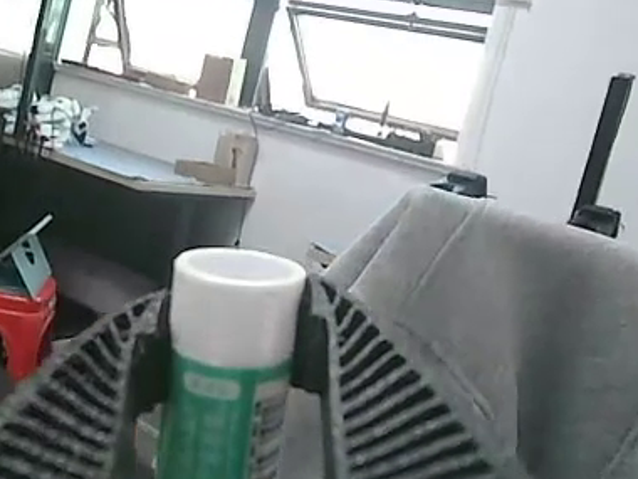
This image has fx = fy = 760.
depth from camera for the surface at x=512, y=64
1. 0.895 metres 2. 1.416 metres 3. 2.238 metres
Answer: 3.
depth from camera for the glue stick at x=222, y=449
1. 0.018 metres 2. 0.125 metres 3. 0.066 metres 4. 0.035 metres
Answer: 2.
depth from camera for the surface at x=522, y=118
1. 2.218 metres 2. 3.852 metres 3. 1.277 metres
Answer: 1.
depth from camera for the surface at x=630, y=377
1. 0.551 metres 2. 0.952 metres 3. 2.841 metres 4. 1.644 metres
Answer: 1.
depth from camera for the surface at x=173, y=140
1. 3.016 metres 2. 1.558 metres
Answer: 1.
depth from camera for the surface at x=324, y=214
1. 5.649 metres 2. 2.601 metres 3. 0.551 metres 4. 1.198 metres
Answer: 2.
